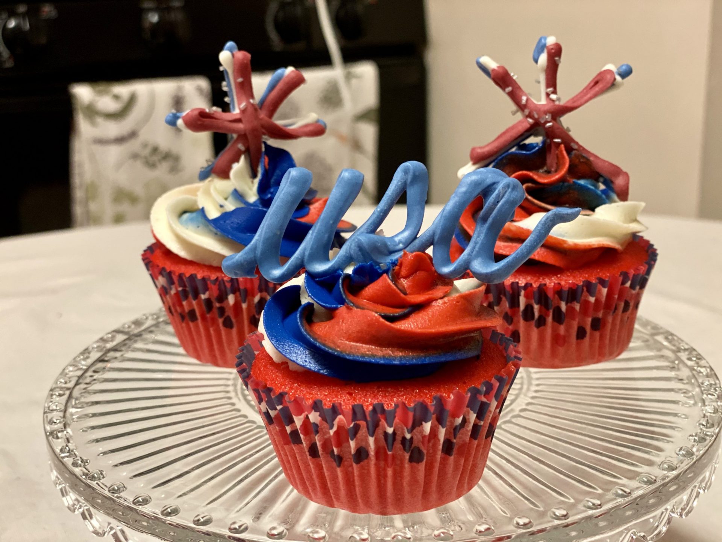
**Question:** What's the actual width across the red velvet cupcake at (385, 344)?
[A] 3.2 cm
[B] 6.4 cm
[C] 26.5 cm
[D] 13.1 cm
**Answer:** [B] 6.4 cm

